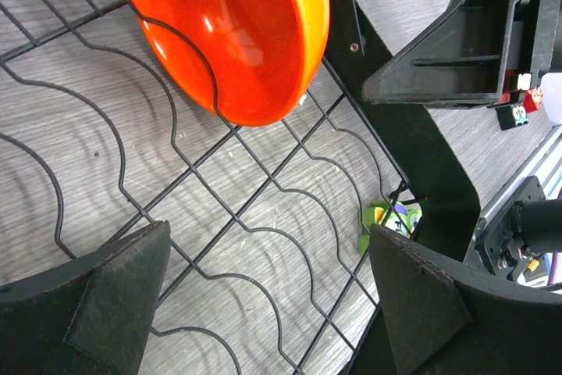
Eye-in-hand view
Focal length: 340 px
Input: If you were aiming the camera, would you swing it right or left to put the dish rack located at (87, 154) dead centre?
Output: Left.
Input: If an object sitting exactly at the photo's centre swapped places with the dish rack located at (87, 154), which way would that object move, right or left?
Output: Left.
